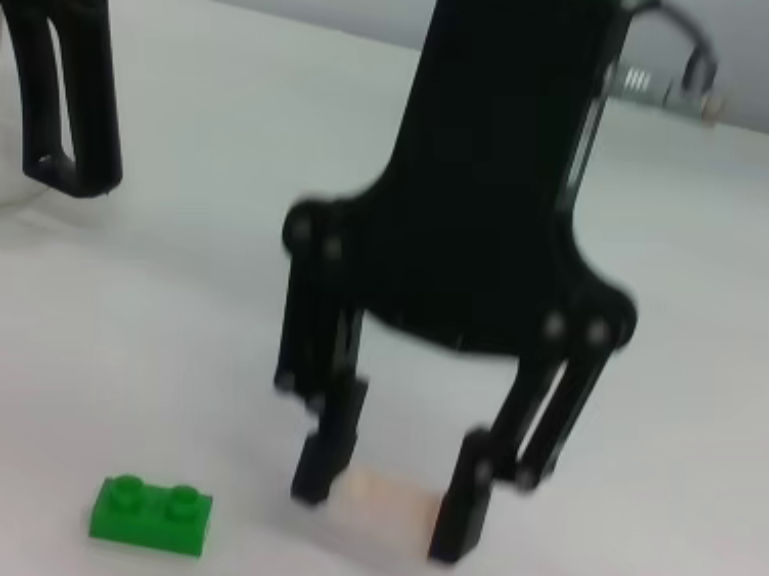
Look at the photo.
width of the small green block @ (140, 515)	1.6 centimeters.
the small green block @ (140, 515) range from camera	34.2 centimeters.
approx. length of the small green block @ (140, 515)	3.1 centimeters.
